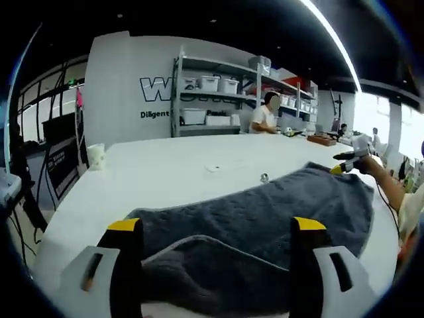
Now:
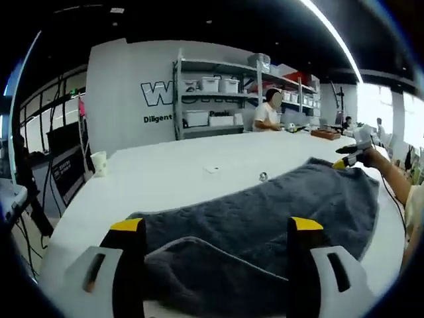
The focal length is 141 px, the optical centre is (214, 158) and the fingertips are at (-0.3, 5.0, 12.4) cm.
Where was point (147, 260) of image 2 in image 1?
[153, 261]
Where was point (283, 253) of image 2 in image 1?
[289, 252]
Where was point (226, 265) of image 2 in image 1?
[240, 263]
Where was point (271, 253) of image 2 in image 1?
[280, 250]
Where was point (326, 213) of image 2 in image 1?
[326, 215]
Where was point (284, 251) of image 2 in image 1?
[288, 250]
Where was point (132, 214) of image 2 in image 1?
[134, 211]
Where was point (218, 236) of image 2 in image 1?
[227, 235]
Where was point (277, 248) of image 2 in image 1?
[285, 246]
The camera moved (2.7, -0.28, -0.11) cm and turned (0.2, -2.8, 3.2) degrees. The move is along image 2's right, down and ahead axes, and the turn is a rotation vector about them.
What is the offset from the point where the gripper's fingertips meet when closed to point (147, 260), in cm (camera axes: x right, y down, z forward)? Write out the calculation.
Match in image 1: (153, 261)
Lens distortion: too large to triangulate
Depth ≈ 13.2 cm
Right of the camera ≈ -8.8 cm
Down from the camera ≈ 13.4 cm
From the fingertips = (right, down, depth) - fingertips = (-8.8, 13.4, 13.2) - (-0.3, 5.0, 12.4) = (-8.5, 8.4, 0.8) cm
Between the fingers? no
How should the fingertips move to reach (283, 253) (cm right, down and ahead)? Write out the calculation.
Match in image 1: (289, 252)
Lens distortion: too large to triangulate
Depth ≈ 13.0 cm
Right of the camera ≈ 8.7 cm
Down from the camera ≈ 11.9 cm
From the fingertips = (right, down, depth) - fingertips = (8.7, 11.9, 13.0) - (-0.3, 5.0, 12.4) = (9.0, 6.9, 0.6) cm
Between the fingers? no
